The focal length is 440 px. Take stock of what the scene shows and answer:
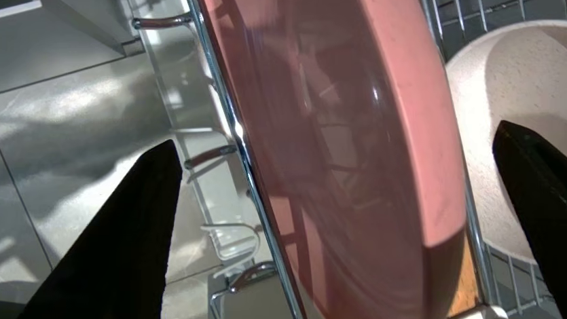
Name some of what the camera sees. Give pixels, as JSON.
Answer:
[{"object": "pink plate", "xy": [307, 57]}]

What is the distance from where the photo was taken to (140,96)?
2.396 feet

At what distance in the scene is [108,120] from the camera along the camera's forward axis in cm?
73.1

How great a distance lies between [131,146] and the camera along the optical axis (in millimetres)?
741

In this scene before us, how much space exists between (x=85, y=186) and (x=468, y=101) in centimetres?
66.2

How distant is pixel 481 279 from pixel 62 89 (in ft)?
2.272

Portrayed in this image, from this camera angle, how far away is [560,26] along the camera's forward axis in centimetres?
17.5

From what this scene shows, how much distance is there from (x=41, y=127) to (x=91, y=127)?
0.076m

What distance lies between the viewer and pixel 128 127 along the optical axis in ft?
2.412

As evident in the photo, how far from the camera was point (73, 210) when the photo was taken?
2.432 feet

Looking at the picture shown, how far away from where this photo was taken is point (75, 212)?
0.742 m

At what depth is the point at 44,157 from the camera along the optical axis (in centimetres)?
72.8

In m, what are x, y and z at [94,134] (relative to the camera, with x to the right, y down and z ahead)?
(-0.304, -0.041, 0.731)

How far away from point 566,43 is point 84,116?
699mm

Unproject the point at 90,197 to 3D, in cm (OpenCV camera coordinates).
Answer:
(-31.7, 6.4, 74.3)
